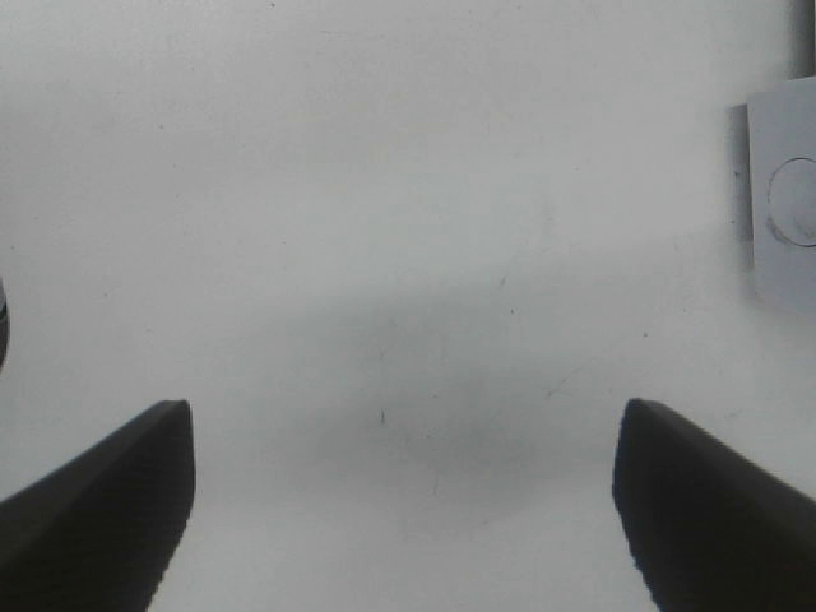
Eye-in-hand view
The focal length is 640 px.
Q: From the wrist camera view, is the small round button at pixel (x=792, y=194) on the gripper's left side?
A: no
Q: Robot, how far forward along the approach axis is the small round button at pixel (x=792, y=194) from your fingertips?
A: The forward distance from the fingertips along the gripper's pointing direction to the small round button at pixel (x=792, y=194) is 15.3 cm.
